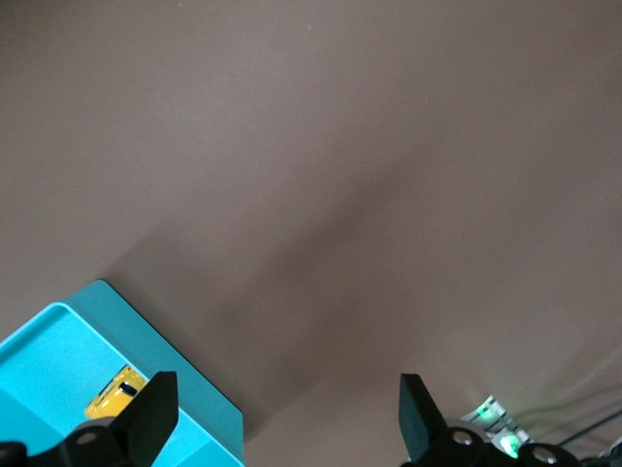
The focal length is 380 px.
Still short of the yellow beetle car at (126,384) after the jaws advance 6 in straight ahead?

yes

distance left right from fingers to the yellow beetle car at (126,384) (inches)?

Looks like 9.7 in to the left.

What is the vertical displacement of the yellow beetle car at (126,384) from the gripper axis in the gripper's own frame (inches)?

Around 6.6 in down, I think.

